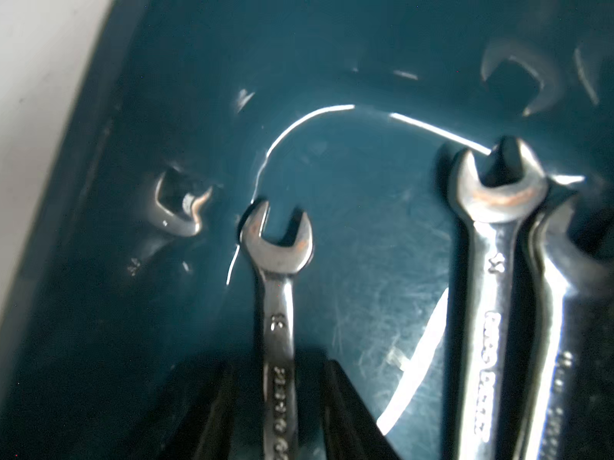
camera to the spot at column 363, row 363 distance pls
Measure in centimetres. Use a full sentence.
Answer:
In camera coordinates, the spot at column 363, row 363 has a depth of 10 centimetres.
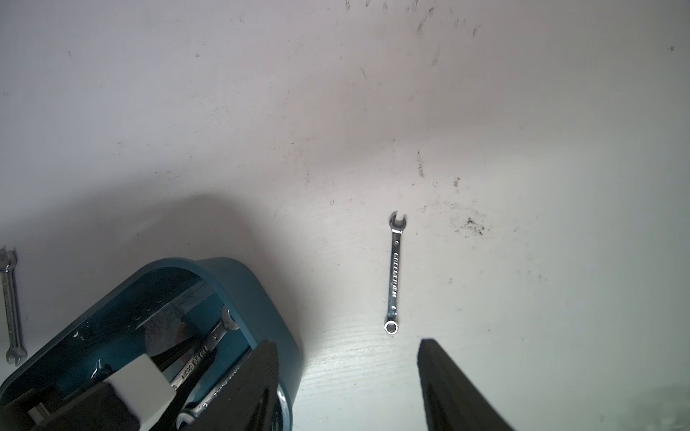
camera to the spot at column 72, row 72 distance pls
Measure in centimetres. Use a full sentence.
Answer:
In camera coordinates, the spot at column 72, row 72 has a depth of 25 centimetres.
